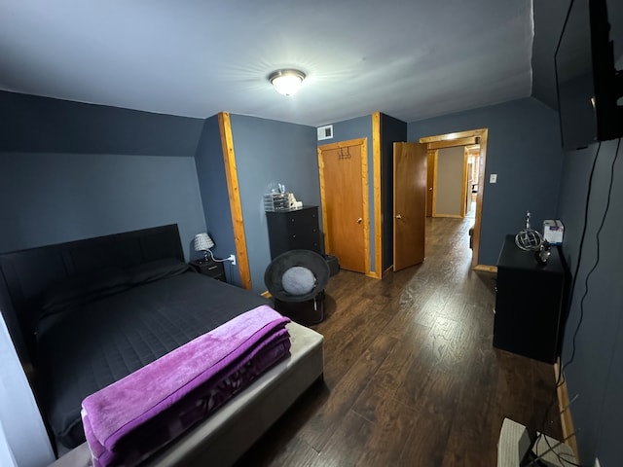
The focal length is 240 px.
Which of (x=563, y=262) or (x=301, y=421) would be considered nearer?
(x=301, y=421)

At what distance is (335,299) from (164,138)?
276cm

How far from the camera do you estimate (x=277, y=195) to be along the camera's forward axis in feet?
10.4

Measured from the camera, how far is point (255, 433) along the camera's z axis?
1.32m

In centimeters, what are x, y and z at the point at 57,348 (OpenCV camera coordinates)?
(-171, 78, 163)

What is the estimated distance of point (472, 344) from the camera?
2.09 metres

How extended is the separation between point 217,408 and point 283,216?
2.13 meters

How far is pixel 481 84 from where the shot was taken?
7.52 ft

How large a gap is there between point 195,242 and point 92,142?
1468 millimetres

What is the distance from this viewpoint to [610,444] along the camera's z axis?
871mm

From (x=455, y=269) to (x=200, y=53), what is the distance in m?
3.94

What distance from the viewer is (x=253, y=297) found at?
216 cm

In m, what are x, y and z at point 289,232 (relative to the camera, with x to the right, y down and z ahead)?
(-0.28, -0.02, 3.08)

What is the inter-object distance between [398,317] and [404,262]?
1483 millimetres

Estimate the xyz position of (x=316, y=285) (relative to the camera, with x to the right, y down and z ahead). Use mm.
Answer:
(57, 552, 2564)

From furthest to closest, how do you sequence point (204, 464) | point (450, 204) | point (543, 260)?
point (450, 204) → point (543, 260) → point (204, 464)

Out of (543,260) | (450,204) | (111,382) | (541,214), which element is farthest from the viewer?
(450,204)

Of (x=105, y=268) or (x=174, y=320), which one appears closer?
(x=174, y=320)

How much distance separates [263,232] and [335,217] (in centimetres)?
132

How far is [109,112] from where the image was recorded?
226cm

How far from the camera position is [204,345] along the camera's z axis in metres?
1.34

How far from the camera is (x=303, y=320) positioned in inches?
102
